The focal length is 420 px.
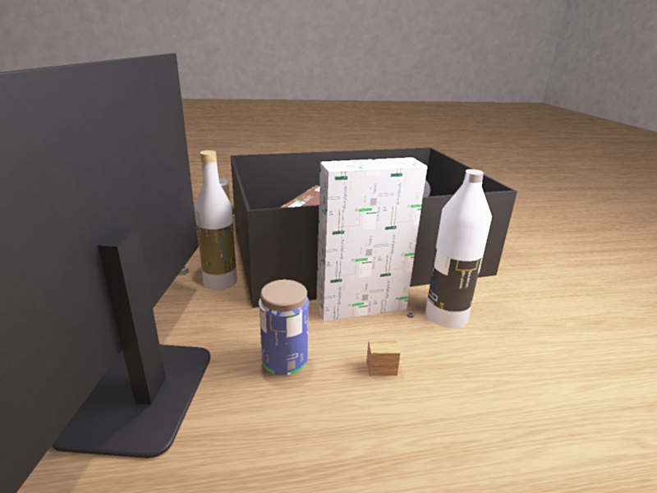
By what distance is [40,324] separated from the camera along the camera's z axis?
1.422 feet

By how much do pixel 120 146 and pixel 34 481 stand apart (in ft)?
1.457

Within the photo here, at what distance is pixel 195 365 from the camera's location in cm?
72.2

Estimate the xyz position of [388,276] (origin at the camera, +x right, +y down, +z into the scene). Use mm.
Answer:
(122, 60, 853)

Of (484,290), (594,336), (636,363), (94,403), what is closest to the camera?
(94,403)

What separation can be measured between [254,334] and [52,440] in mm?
391

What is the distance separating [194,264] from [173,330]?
258 millimetres

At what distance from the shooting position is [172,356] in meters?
0.740

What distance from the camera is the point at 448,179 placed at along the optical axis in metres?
1.204

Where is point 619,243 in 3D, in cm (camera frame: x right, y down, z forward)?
(85.3, -0.8, 124.1)

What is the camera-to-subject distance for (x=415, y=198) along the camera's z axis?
0.788m

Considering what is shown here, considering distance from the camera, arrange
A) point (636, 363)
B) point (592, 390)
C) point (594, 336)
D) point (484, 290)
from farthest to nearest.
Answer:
point (484, 290) > point (594, 336) > point (636, 363) > point (592, 390)

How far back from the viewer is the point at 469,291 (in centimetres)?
82.0

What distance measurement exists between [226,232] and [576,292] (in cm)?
81.7

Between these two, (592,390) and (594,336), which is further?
(594,336)

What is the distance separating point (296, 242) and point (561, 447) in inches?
21.79

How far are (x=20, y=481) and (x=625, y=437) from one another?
0.779 m

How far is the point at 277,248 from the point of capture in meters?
0.845

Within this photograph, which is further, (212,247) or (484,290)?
(484,290)

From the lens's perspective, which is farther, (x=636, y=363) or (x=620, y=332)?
(x=620, y=332)

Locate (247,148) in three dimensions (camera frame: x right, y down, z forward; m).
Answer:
(-0.397, -0.481, 2.076)

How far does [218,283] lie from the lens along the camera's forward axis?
37.00 inches

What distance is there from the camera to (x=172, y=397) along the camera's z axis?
2.159 feet
